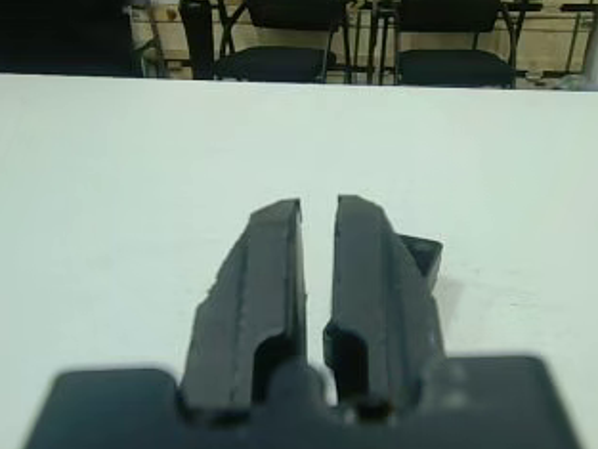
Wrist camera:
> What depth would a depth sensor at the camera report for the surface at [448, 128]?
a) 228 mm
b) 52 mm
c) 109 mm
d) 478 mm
d
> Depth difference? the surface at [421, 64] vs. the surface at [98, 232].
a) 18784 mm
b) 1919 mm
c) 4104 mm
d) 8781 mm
b
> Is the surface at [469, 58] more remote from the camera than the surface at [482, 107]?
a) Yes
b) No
a
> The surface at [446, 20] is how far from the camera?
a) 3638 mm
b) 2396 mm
b
